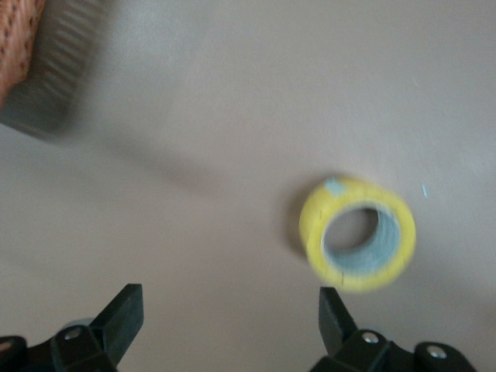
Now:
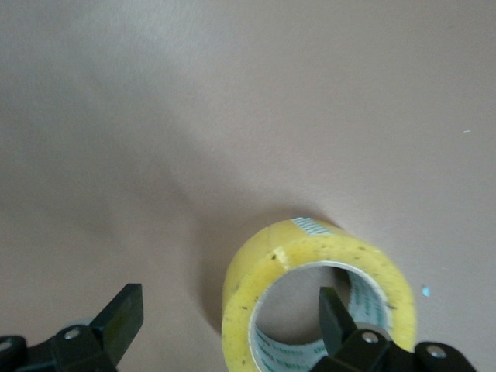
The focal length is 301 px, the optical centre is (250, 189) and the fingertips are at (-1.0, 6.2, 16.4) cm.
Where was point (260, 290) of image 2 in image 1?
[320, 231]
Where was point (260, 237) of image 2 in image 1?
[311, 203]
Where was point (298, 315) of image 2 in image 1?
[350, 232]
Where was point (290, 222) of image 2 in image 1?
[324, 190]
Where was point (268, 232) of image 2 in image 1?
[314, 200]
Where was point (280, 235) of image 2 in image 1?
[320, 199]
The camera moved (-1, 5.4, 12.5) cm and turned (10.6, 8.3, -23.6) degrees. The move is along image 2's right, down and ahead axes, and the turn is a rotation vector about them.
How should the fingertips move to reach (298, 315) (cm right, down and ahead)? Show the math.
In image 1: (350, 232)
Lens distortion: small
Corrected for the turn = (350, 232) rotated by (-10.6, -8.3, 23.6) degrees = (271, 316)
Parallax in x = 271 - 298 = -27 px
Pixels from centre = 271 - 250 = 21 px
Depth = (focal length * move right - pixels from centre * move ahead) / parallax = (301 * (-1) - 21 * 12.5) / (-27) = (-301 - 262.5) / (-27) = -563.5 / (-27) = 20.9 cm
Right of the camera = (x - centre x) * depth / focal length = (298 - 250) * 20.9 / 301 = 3.3 cm
Down from the camera = (y - centre y) * depth / focal length = (315 - 189) * 20.9 / 301 = 8.7 cm
From the fingertips = (right, down, depth) - fingertips = (3.3, 8.7, 20.9) - (-1.0, 6.2, 16.4) = (4.3, 2.5, 4.5) cm
Would closing now pinch that exact spot? no
